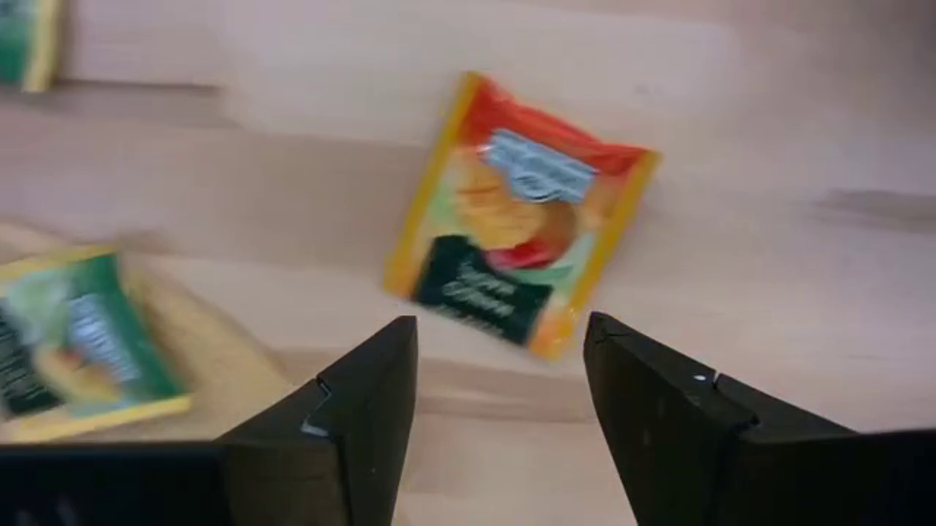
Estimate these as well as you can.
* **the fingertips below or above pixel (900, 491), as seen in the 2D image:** above
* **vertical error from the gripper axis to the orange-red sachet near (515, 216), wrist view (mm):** up 15
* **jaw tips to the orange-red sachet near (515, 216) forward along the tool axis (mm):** 52
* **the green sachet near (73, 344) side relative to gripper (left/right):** left
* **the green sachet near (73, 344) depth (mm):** 161
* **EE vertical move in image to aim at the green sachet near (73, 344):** down
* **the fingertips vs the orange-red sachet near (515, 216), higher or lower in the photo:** lower
